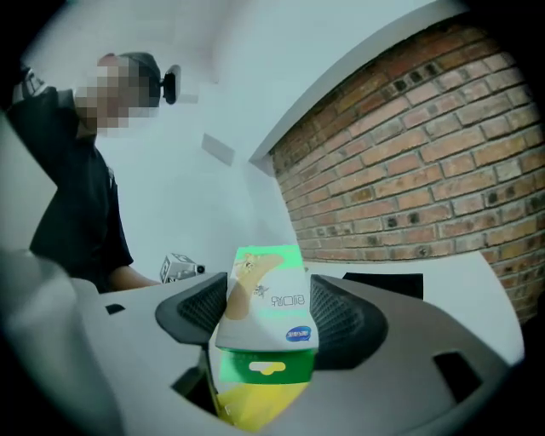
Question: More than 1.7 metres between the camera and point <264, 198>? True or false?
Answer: false

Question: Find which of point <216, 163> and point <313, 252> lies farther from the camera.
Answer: point <216, 163>

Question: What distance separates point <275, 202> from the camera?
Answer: 0.769 metres

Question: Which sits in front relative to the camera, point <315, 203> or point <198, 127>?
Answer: point <315, 203>

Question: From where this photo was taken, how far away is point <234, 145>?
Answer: 0.758 metres

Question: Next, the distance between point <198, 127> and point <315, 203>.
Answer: 0.977 metres

